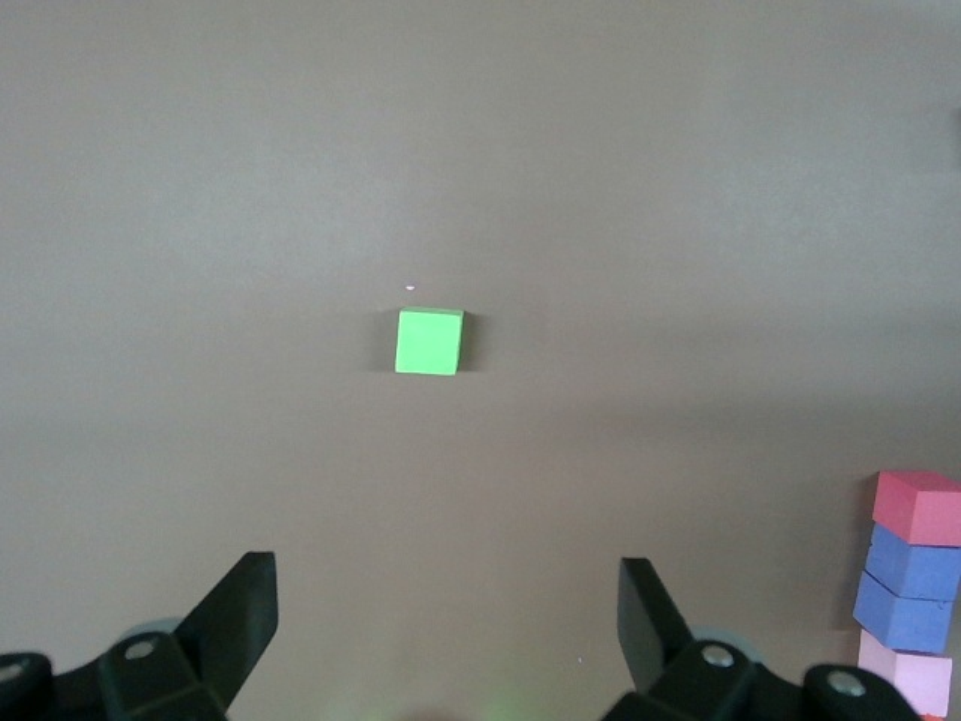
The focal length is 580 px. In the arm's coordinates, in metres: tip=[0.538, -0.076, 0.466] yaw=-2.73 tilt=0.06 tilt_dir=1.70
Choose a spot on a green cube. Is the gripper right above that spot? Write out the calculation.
Green cube: at (428, 331)
Spot straight below the gripper: (482, 363)
Error right in the image ≈ -0.051 m
Error up in the image ≈ 0.041 m
Image right, in the arm's axes = (cos(yaw), sin(yaw)) = (cos(-2.73), sin(-2.73)) = (-0.916, -0.400)
Image up, in the arm's axes = (-sin(yaw), cos(yaw)) = (0.400, -0.916)
Move = error right × image right + error up × image up = -0.051 × (-0.916, -0.400) + 0.041 × (0.400, -0.916) = (0.063, -0.017) m
Target = tip + move = (0.538, -0.076) + (0.063, -0.017) = (0.601, -0.093) m
Length of the move = √(0.063² + (-0.017)²) = 0.065 m
Lined up (within 0.02 m)? 0.065 ≥ 0.02, so no
